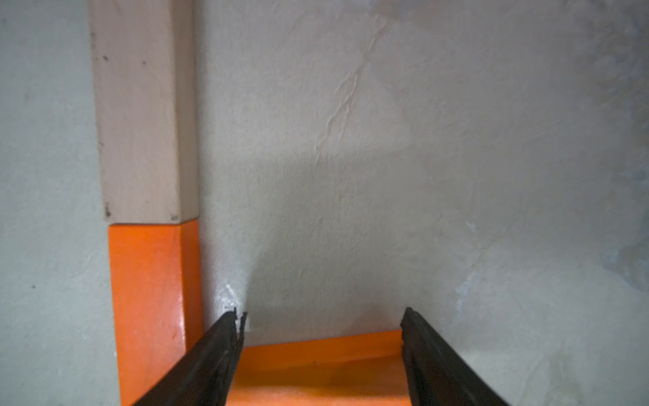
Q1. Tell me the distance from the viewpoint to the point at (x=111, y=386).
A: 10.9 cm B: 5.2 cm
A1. A

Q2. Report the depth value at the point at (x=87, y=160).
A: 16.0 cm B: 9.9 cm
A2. B

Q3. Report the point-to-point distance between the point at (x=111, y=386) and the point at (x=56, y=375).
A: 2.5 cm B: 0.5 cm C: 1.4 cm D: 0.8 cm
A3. A

